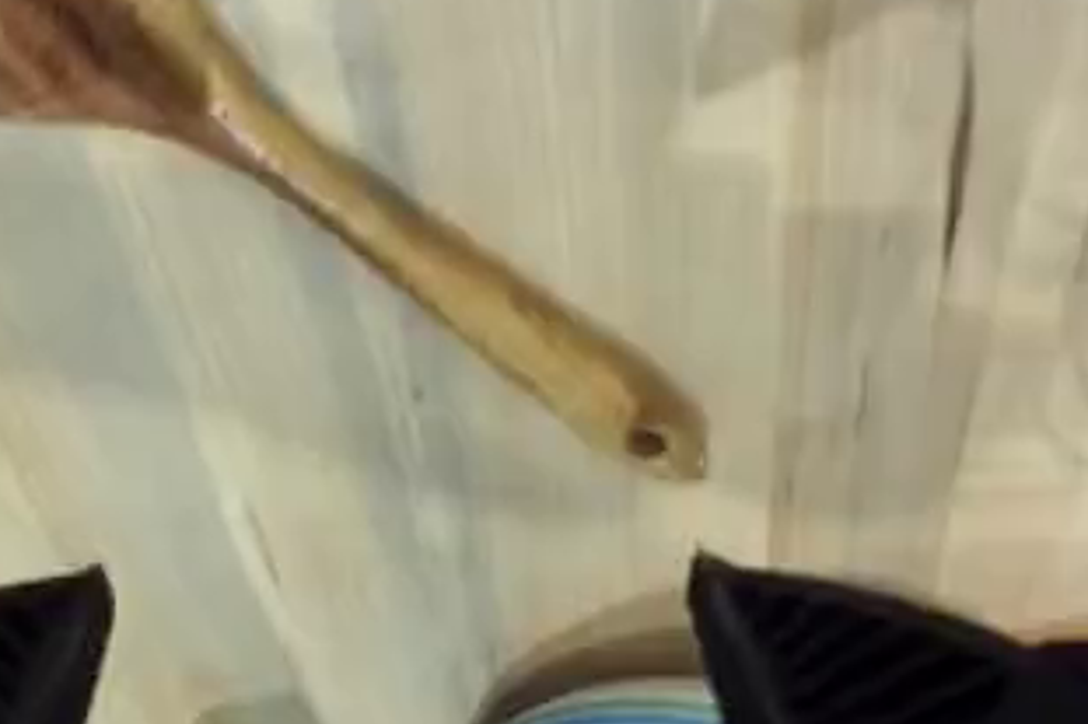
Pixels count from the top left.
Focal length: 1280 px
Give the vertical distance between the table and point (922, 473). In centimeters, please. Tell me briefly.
It's 0.0 cm up.
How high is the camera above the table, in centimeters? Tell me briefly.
It's 23.9 cm up.
